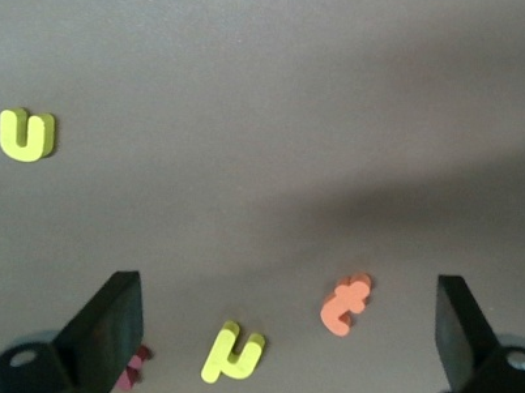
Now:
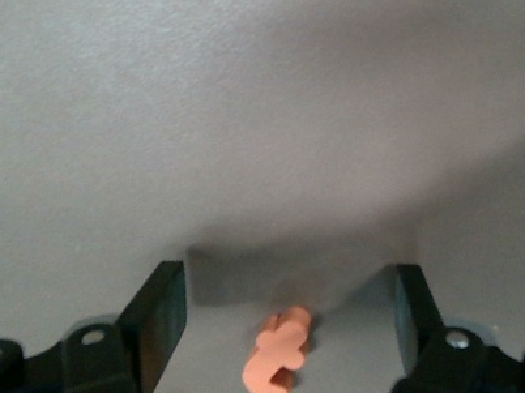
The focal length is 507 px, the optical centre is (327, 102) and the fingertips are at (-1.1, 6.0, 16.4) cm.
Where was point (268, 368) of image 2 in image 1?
[338, 310]
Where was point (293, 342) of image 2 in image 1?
[359, 295]
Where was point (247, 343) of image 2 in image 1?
[326, 291]
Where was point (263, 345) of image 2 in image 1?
[338, 293]
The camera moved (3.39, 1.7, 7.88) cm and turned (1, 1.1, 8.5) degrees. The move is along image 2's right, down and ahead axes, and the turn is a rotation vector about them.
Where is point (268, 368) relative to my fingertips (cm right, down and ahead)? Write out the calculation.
Match in image 1: (338, 310)
Lens distortion: small
With the camera's turn undone = (338, 310) rotated by (-1, -1.1, -8.5) degrees = (360, 317)
Shift in x = 360 - 268 = 92 px
Pixels from centre = 360 - 327 = 33 px
Depth = (focal length * move right - pixels from centre * move ahead) / shift = (507 * 3.39 - 33 * 7.88) / 92 = (1718.73 - 260.04) / 92 = 1458.69 / 92 = 15.9 cm
Right of the camera = (x - centre x) * depth / focal length = (268 - 327) * 15.9 / 507 = -1.9 cm
Down from the camera = (y - centre y) * depth / focal length = (368 - 102) * 15.9 / 507 = 8.3 cm
Offset = (right, down, depth) - fingertips = (-1.9, 8.3, 15.9) - (-1.1, 6.0, 16.4) = (-0.8, 2.3, -0.5) cm
If I closed now, would that point be between the fingertips? no
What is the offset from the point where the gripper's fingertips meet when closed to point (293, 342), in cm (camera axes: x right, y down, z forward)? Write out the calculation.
Match in image 1: (359, 295)
Lens distortion: small
With the camera's turn undone = (359, 295) rotated by (-1, -1.1, -8.5) degrees = (378, 299)
Shift in x = 378 - 293 = 85 px
Pixels from centre = 378 - 327 = 51 px
Depth = (focal length * move right - pixels from centre * move ahead) / shift = (507 * 3.39 - 51 * 7.88) / 85 = (1718.73 - 401.88) / 85 = 1316.85 / 85 = 15.5 cm
Right of the camera = (x - centre x) * depth / focal length = (293 - 327) * 15.5 / 507 = -1.0 cm
Down from the camera = (y - centre y) * depth / focal length = (342 - 102) * 15.5 / 507 = 7.3 cm
Offset = (right, down, depth) - fingertips = (-1.0, 7.3, 15.5) - (-1.1, 6.0, 16.4) = (0.1, 1.3, -0.9) cm
If I closed now, would that point be between the fingertips? maybe
